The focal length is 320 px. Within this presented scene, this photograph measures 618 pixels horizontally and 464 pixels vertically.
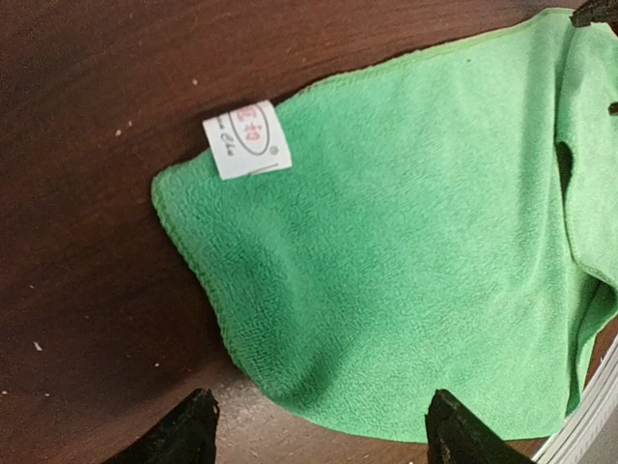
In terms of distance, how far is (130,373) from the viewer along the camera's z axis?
0.103 m

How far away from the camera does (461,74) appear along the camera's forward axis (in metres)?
0.141

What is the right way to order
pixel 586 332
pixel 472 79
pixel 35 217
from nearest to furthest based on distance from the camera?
pixel 35 217
pixel 472 79
pixel 586 332

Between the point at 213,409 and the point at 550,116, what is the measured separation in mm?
237

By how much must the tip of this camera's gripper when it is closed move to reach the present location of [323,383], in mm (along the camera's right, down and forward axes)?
(2, 2, 24)

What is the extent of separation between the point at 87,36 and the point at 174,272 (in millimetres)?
103

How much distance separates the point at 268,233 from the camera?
0.111m

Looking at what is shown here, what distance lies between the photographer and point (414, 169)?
5.24 inches

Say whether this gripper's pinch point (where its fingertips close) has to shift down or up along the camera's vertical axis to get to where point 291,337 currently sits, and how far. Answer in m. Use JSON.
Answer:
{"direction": "up", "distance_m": 0.019}

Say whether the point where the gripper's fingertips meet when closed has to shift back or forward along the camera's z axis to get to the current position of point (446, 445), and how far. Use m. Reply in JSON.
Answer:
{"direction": "back", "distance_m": 0.019}

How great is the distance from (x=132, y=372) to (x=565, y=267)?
0.249 m

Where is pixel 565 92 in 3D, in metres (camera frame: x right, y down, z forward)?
(0.172, -0.103, 0.163)

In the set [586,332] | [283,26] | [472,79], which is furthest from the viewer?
[586,332]

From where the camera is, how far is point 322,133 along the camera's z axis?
11.8 cm

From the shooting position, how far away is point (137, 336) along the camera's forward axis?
0.104 m

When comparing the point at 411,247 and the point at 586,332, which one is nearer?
the point at 411,247

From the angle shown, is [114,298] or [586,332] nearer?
[114,298]

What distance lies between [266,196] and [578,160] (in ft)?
0.638

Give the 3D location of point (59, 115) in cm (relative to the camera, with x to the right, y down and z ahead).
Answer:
(-9.7, -4.7, 8.9)

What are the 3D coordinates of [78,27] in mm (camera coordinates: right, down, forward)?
(-97, -87, 87)

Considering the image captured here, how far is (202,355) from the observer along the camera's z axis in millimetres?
112

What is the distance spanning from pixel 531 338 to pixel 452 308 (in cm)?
8.0

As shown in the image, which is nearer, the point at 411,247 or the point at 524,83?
the point at 411,247

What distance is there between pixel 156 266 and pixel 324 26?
119mm

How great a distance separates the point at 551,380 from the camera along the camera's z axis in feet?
0.567

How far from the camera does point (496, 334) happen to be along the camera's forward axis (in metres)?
0.159

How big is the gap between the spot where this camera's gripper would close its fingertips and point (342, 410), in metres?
0.032
